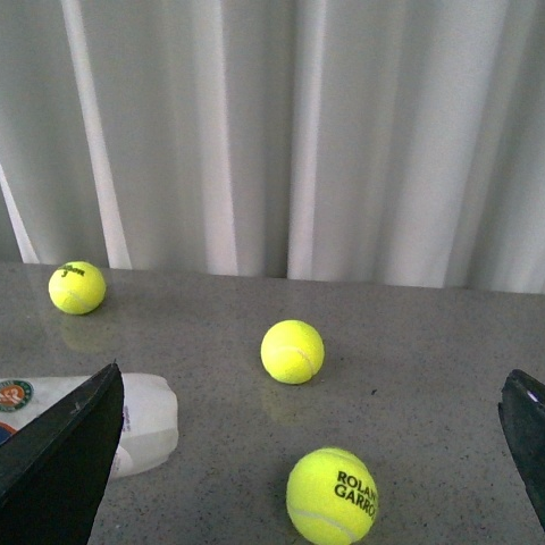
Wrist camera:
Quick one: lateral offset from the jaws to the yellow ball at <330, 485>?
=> right 3.5 centimetres
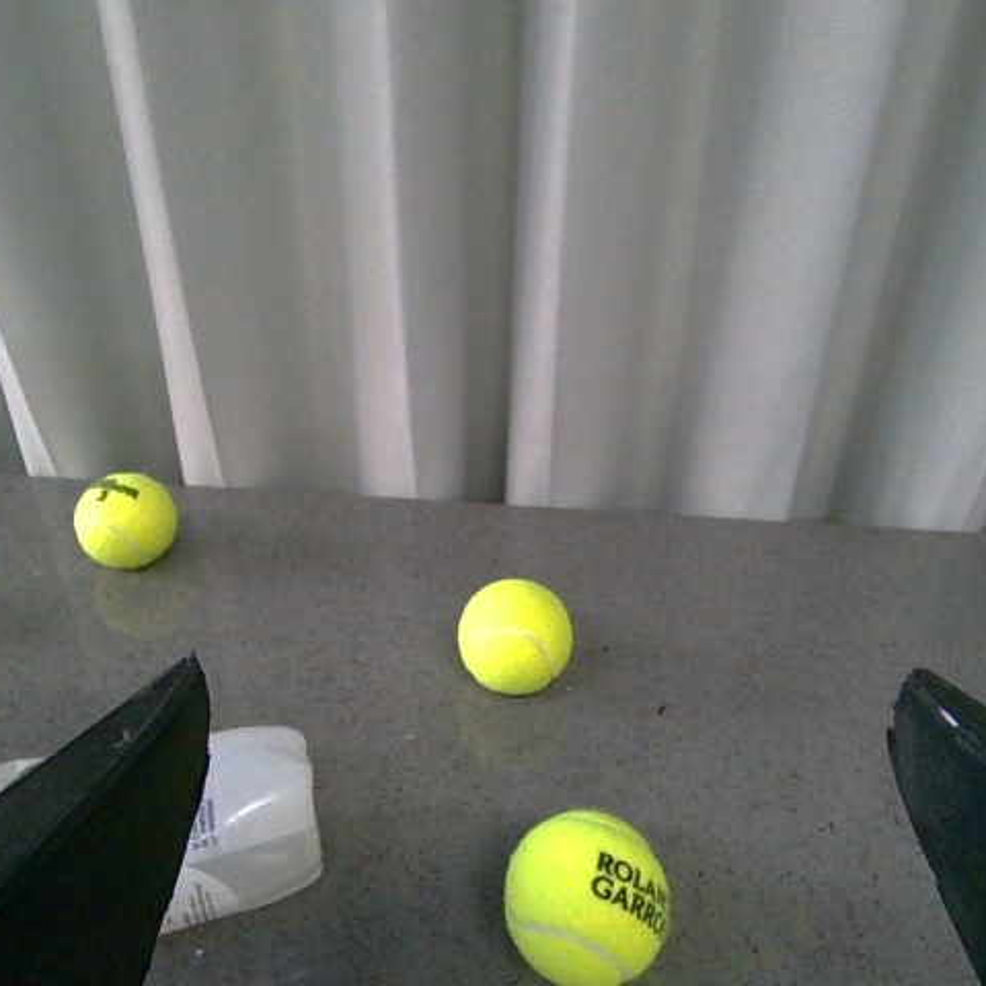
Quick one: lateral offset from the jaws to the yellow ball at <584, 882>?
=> right 3.5 centimetres
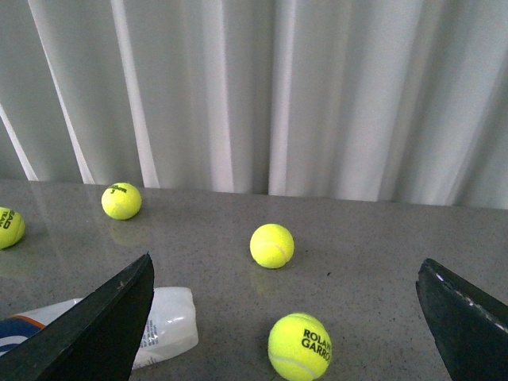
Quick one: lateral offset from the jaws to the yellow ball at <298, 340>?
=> right 3.5 centimetres
